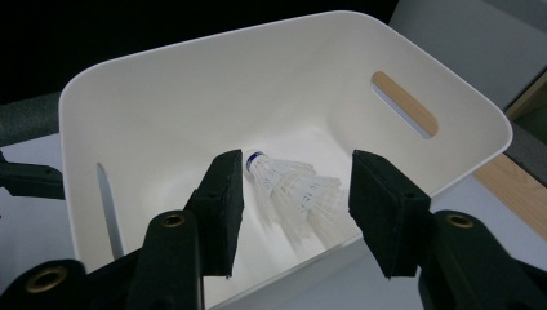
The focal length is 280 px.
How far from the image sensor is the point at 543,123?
129.4 cm

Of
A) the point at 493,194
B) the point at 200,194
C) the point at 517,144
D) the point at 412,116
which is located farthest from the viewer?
the point at 517,144

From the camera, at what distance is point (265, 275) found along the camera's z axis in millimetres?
246

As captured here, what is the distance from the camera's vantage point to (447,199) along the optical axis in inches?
12.31

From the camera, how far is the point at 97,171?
188 mm

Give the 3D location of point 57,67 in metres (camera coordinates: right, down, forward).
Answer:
(-0.596, -0.240, 0.769)

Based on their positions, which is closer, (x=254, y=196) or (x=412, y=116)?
(x=254, y=196)

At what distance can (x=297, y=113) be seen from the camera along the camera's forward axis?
330mm

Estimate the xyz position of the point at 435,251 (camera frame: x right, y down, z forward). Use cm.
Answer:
(3.7, 2.2, 6.3)

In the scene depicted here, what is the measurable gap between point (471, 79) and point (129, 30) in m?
1.371

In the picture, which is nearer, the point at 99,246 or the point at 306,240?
the point at 99,246

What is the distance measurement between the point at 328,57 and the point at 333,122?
84mm

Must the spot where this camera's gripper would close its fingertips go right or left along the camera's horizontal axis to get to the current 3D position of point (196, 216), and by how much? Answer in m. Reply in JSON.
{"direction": "left", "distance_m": 0.028}

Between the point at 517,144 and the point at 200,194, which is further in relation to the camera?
the point at 517,144

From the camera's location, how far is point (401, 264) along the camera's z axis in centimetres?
7.4

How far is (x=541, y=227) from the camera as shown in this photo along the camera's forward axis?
320 mm

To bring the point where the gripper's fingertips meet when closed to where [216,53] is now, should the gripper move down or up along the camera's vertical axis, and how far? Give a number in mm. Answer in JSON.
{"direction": "up", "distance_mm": 90}

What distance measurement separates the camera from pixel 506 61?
1109mm

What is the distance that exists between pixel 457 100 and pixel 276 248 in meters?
0.194

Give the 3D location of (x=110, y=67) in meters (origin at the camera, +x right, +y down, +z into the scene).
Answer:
(-0.113, -0.060, 0.194)

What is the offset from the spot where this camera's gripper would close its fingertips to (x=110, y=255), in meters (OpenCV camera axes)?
(-0.094, 0.046, 0.034)

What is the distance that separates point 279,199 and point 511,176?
318 millimetres

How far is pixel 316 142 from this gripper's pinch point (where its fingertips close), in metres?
0.238

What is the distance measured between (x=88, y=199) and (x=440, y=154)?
10.12 inches

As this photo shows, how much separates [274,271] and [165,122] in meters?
0.165

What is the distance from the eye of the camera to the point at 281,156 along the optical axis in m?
0.327

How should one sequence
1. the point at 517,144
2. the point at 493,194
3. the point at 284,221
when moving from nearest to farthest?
the point at 284,221 < the point at 493,194 < the point at 517,144
